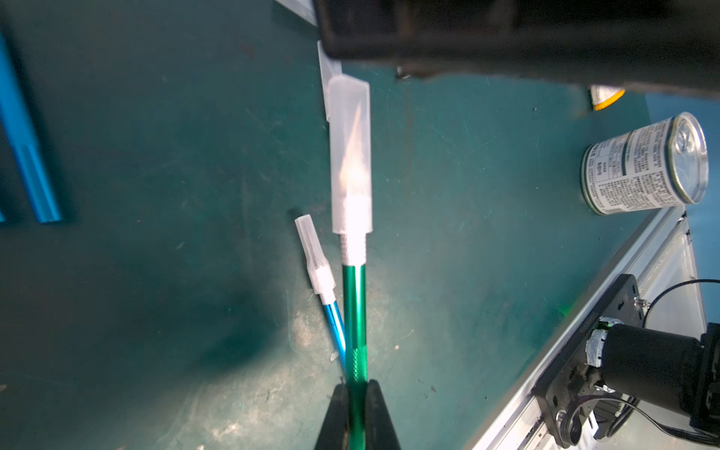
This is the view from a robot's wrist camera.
Seen from the camera, the spot at [548, 279] lies at a depth of 238 mm.
The real-world distance between the spot at [612, 261] and the spot at [434, 226] is approximately 266 mm.
From the lens, the spot at [231, 152] is about 125 mm away.
From the camera's viewpoint, the farther of the spot at [434, 226] and the spot at [556, 131] is the spot at [556, 131].
The spot at [524, 186] appears at a camera distance of 222 mm.
Looking through the camera, the spot at [612, 261] is about 290 mm away.
